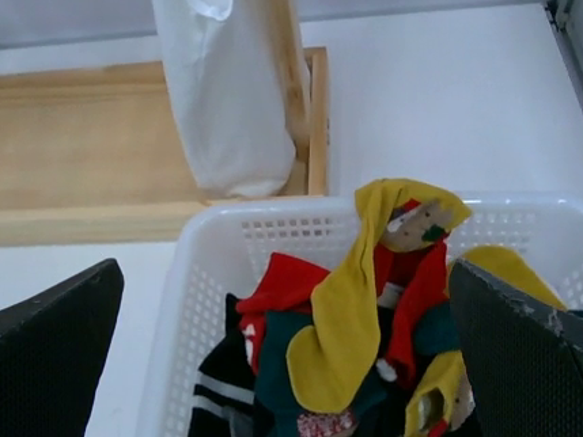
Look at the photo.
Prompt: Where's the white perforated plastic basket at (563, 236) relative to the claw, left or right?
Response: right

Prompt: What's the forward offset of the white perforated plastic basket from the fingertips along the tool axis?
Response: 171 mm

